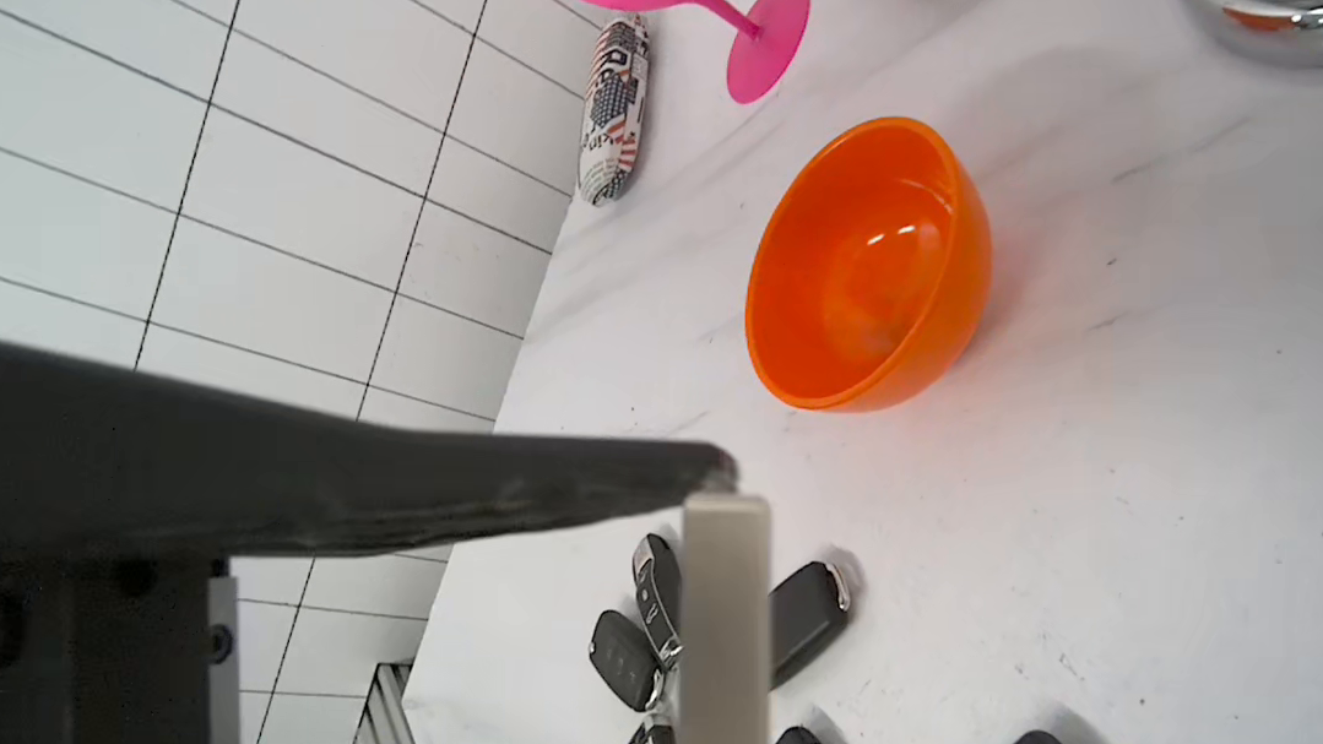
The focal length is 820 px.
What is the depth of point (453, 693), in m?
0.676
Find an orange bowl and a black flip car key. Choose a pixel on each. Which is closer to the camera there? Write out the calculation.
Orange bowl: at (874, 259), depth ≈ 36.5 cm
Black flip car key: at (621, 647), depth ≈ 46.2 cm
Compare the depths: 36.5 < 46.2
Closer: orange bowl
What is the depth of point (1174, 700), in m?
0.249
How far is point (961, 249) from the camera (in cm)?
28.7
